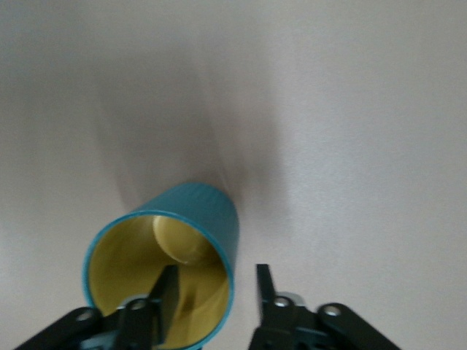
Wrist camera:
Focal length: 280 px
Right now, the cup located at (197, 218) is 4.3cm from the gripper tips.
